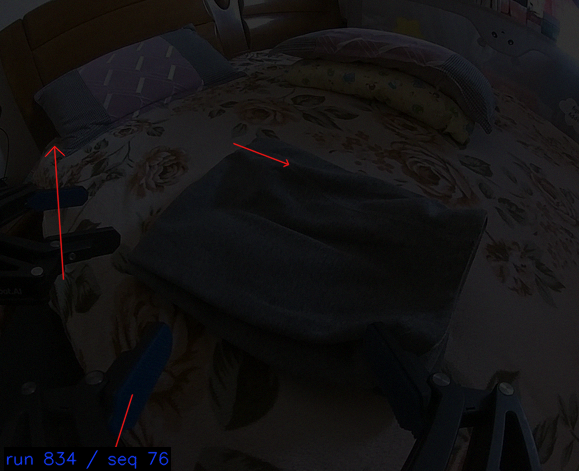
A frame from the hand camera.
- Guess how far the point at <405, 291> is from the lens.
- approx. 18.8 cm
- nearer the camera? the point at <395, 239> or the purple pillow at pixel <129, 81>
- the point at <395, 239>
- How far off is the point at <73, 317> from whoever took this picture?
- approx. 22.7 cm
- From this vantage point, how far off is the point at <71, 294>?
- approx. 24.4 cm
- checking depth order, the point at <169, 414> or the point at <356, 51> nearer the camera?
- the point at <169, 414>
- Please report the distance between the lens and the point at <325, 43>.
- approx. 51.9 cm
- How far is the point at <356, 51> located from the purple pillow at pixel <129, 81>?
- approx. 61.8 cm
